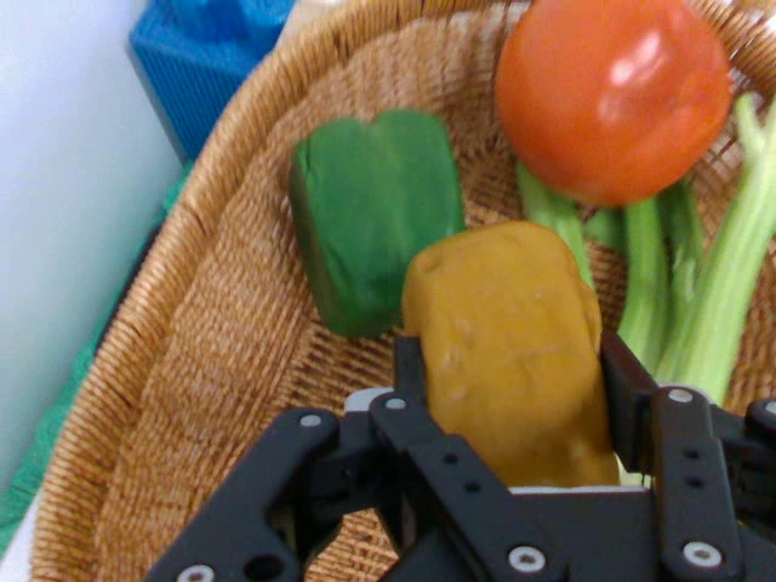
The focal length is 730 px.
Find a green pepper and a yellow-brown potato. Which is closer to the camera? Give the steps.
Green pepper: pixel (376, 190), depth ≈ 27.1 cm
Yellow-brown potato: pixel (502, 312), depth ≈ 18.0 cm
Depths: 18.0 < 27.1
Closer to the camera: yellow-brown potato
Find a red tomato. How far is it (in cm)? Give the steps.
Position in the image: (612, 87)
Edge pixels: (497, 103), (730, 103)
Size in the image = 730 − 497 = 233 px
Physical size ≈ 8.7 cm
Distance from the camera = focal length × physical size / size in the image = 730 × 8.7 / 233 = 27.3 cm
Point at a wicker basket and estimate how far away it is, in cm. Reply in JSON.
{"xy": [216, 344], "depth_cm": 29.4}
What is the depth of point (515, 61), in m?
0.281
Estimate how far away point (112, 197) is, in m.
0.566
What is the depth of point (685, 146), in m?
0.276
